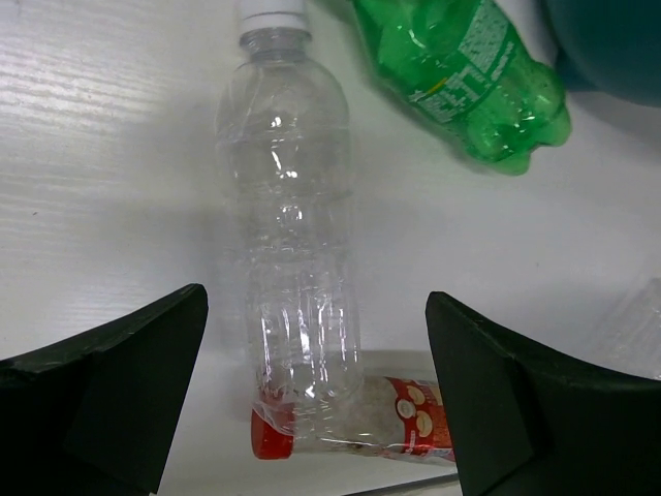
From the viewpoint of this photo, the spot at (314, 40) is 21.2 cm away.
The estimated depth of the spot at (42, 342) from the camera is 20.2 cm.
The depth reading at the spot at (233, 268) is 22.9 cm.
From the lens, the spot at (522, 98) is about 20.7 cm away.
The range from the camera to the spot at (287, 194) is 22.9 cm.
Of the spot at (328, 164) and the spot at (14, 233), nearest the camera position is the spot at (14, 233).
